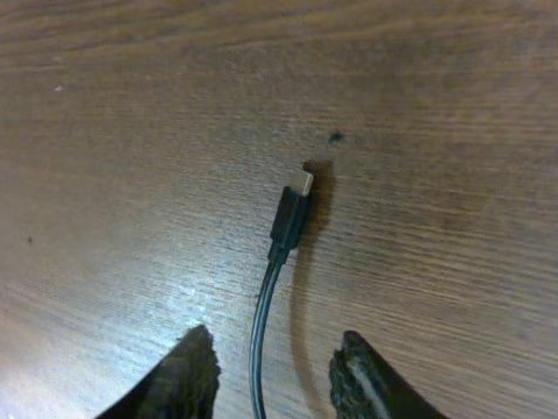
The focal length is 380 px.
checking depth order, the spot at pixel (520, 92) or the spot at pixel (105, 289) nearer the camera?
the spot at pixel (520, 92)
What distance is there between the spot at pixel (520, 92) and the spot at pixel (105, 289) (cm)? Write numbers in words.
twenty-one centimetres
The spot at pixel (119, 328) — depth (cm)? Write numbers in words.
twenty-one centimetres
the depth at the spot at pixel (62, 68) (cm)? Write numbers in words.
eighteen centimetres
